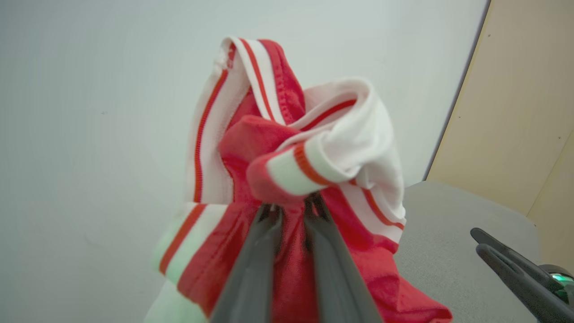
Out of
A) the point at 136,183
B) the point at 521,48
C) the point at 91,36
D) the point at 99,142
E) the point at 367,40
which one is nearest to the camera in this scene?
the point at 91,36

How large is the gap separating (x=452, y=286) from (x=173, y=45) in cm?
75.7

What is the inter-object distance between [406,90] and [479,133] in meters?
0.427

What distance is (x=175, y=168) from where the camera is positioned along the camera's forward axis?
0.456 meters

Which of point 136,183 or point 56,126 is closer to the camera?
point 56,126

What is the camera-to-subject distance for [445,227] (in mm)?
704

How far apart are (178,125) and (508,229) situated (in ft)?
3.533

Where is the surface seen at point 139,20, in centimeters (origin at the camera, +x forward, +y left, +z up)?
(33.9, 23.8, 24.4)

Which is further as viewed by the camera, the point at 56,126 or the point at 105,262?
the point at 105,262

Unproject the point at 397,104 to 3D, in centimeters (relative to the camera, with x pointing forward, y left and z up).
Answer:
(96.8, -49.1, 29.8)

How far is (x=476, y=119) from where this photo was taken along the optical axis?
3.310ft

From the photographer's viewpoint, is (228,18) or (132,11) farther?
(228,18)

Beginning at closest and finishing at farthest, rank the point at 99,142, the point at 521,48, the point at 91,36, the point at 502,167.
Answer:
the point at 91,36 → the point at 99,142 → the point at 521,48 → the point at 502,167

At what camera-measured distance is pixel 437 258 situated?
560 millimetres

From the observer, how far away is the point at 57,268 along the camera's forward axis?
37.2cm

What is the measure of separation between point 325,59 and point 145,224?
61.3 centimetres

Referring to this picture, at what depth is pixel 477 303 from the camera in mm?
440

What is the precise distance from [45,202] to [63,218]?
0.126 ft

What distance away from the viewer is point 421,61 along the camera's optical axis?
2.959ft

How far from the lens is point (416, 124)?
1.025 metres

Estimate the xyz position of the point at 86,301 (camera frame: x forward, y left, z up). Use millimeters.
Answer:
(423, 412, -267)

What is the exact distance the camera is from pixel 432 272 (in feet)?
1.679

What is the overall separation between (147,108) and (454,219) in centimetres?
96.9
